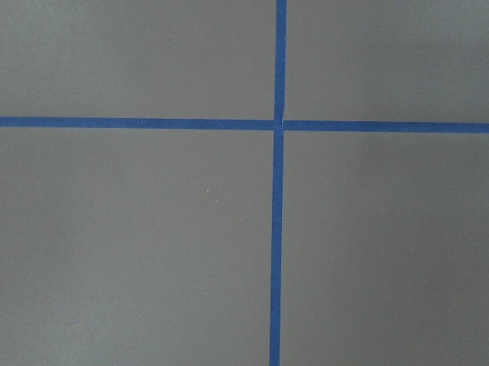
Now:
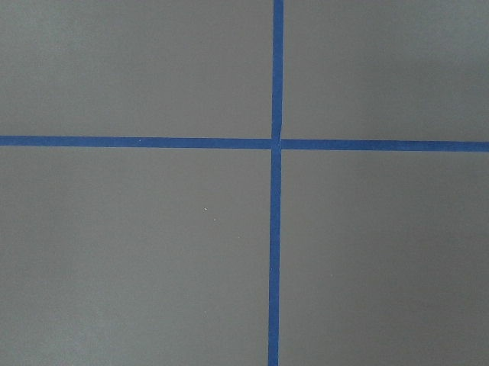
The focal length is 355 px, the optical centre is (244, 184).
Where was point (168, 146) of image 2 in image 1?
[170, 127]
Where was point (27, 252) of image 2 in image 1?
[29, 233]
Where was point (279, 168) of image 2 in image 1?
[281, 149]
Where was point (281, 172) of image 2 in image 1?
[283, 154]
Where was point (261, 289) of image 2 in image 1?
[263, 270]
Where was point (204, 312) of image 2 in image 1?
[206, 293]
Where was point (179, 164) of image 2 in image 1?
[182, 145]
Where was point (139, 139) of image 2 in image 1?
[141, 120]
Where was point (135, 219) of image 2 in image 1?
[137, 200]
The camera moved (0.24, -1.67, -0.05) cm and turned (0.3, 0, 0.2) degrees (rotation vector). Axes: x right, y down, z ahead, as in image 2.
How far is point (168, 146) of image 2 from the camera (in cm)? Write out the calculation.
Same point in image 1: (170, 127)
Lens distortion: small
With the camera's turn undone = (170, 127) rotated by (-0.3, 0, -0.2) degrees = (170, 129)
Shift in y = 129 - 146 = -17 px
Pixels from centre = 129 - 184 = -55 px
Depth = (focal length × move down - pixels from centre × move ahead) / shift = (355 × (-1.67) - (-55) × (-0.05)) / (-17) = (-592.85 - 2.75) / (-17) = -595.6 / (-17) = 35.0 cm
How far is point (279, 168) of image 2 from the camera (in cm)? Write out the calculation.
Same point in image 1: (281, 149)
Lens distortion: small
With the camera's turn undone = (281, 149) rotated by (-0.3, 0, -0.2) degrees = (281, 151)
Shift in y = 151 - 168 = -17 px
Pixels from centre = 151 - 184 = -33 px
Depth = (focal length × move down - pixels from centre × move ahead) / shift = (355 × (-1.67) - (-33) × (-0.05)) / (-17) = (-592.85 - 1.65) / (-17) = -594.5 / (-17) = 35.0 cm
